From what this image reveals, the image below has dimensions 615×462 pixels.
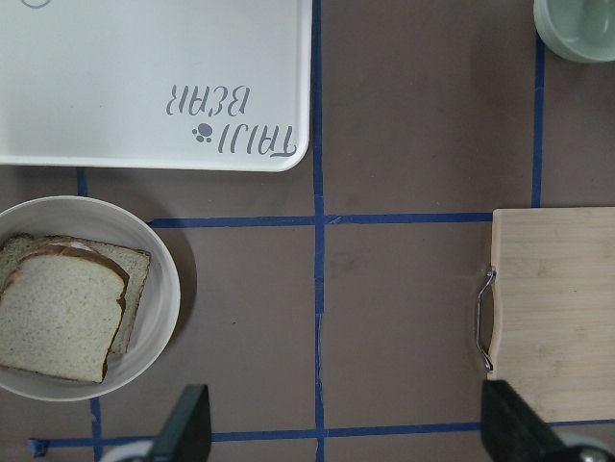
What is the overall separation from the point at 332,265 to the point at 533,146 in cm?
25.3

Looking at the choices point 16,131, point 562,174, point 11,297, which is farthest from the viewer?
point 562,174

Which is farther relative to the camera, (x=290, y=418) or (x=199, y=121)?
(x=290, y=418)

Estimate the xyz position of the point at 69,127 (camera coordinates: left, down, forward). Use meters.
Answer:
(0.248, -0.102, 0.451)

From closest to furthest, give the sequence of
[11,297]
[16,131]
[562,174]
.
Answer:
[11,297] < [16,131] < [562,174]

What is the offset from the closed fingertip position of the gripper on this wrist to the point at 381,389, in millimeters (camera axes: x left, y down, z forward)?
(-65, 120, 338)

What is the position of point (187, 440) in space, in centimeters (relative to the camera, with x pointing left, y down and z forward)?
(3.4, 5.7, 12.0)

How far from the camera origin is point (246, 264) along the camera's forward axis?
0.48 m

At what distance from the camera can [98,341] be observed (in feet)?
1.43

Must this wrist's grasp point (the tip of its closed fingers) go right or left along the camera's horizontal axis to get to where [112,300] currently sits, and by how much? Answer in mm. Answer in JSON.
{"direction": "left", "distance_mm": 204}

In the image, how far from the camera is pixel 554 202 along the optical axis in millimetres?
487

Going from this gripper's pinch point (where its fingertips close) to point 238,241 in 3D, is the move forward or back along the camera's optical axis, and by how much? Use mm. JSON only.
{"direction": "forward", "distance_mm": 313}

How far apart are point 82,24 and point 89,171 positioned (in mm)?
146

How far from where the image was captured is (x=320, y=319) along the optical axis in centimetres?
48.6

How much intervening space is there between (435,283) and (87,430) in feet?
1.36

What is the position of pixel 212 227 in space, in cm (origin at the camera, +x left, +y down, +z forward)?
(10.6, 0.0, 47.0)

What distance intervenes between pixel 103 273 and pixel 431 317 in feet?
1.13

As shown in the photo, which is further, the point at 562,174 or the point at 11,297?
the point at 562,174

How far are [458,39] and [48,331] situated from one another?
506mm

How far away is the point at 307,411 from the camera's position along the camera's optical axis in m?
0.50

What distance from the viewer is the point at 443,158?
0.48 metres

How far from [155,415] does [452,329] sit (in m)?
0.34

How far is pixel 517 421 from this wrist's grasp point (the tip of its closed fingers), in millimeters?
60

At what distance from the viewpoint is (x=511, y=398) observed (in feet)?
0.43

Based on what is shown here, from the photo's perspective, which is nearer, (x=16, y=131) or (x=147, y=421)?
(x=16, y=131)

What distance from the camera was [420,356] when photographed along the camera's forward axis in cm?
49.6

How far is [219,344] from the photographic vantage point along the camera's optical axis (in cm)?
48.2
